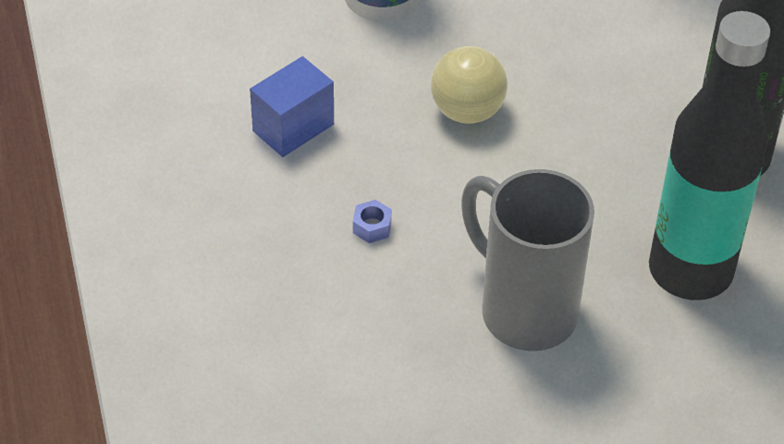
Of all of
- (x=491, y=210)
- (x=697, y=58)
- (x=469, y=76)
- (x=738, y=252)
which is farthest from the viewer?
(x=697, y=58)

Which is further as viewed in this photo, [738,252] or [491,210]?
[738,252]

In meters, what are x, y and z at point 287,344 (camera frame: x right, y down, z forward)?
(-0.071, 0.082, 1.231)

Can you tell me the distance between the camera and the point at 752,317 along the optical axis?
1.25 m

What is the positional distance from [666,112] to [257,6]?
33.0 centimetres

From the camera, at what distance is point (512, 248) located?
1.16 m

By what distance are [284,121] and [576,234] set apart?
0.779 ft

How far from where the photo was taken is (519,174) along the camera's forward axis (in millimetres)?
1184

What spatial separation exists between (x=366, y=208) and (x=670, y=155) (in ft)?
0.74

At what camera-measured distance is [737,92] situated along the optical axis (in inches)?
44.12

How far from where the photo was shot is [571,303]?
120.6cm

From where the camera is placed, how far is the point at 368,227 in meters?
1.28

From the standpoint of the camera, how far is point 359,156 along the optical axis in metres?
1.34

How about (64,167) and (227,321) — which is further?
(64,167)

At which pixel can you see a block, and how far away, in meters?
(292, 105), 1.308 meters

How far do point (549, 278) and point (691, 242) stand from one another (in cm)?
11.0

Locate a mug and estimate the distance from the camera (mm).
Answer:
(527,273), 1167 mm

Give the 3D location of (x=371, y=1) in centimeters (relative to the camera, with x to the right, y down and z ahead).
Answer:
(-1.6, -17.0, 141.4)

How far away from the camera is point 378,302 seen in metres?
1.25
